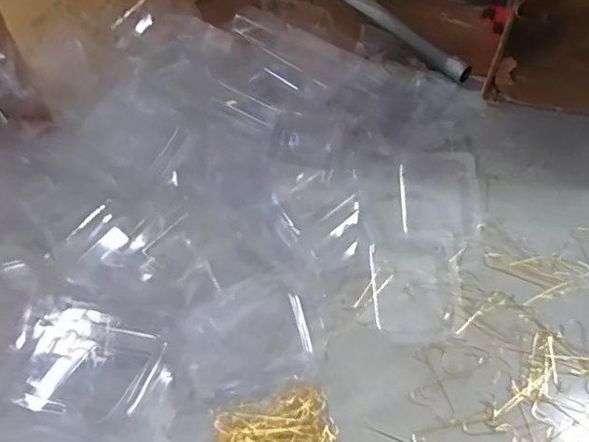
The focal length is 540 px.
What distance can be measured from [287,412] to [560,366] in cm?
20.3

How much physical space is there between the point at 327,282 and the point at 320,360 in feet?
0.244

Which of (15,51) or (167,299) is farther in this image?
(15,51)

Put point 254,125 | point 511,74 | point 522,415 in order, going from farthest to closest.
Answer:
point 511,74 > point 254,125 > point 522,415

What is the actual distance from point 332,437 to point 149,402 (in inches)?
5.11

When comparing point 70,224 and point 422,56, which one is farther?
point 422,56

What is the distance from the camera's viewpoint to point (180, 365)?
40.6cm

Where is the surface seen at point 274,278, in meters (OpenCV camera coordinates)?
(-0.015, 0.048, 0.454)

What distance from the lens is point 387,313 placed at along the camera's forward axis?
42.4 centimetres

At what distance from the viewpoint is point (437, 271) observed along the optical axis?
449 mm

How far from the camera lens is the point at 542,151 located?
547 millimetres

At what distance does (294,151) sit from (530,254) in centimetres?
24.3

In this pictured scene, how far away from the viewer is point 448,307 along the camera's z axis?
42.2 cm

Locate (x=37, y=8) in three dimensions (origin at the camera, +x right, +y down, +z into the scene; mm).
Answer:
(-256, -214, 587)

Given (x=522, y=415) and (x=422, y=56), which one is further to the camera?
(x=422, y=56)

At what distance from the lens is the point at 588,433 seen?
0.349m

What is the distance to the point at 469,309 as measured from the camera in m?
0.419

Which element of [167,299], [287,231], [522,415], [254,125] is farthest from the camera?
[254,125]

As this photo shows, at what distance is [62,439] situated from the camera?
1.234ft

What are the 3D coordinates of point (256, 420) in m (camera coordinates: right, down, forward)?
(-0.024, 0.130, 0.360)

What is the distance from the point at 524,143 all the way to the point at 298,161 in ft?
0.800

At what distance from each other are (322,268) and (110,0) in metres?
0.455

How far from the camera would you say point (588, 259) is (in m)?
0.448
